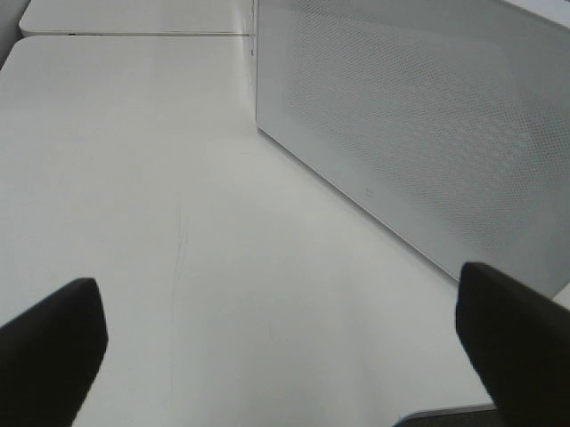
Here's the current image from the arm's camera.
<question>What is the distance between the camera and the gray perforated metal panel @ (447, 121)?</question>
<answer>13.0 in</answer>
